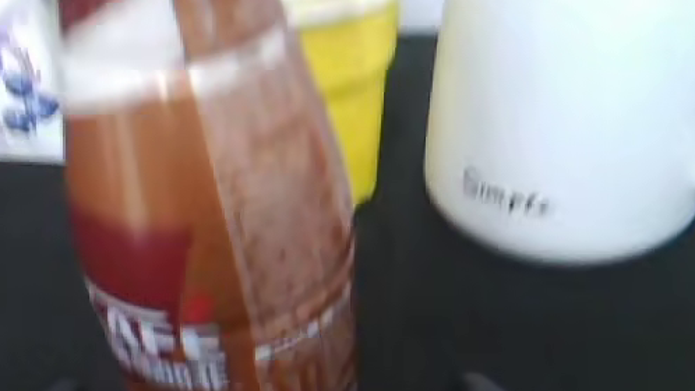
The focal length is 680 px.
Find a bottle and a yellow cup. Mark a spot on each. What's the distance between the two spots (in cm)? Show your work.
Bottle: at (208, 183), depth: about 10.7 cm
Yellow cup: at (345, 21), depth: about 19.3 cm
Gap in the image plane: about 6.6 cm
Depth gap = 19.3 - 10.7 = 8.6 cm
Distance = sqrt(gap in the image plane^2 + depth gap^2) = sqrt(6.6^2 + 8.6^2) = 10.8 cm
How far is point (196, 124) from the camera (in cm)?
10.3
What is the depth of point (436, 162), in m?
0.221
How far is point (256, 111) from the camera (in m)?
0.105
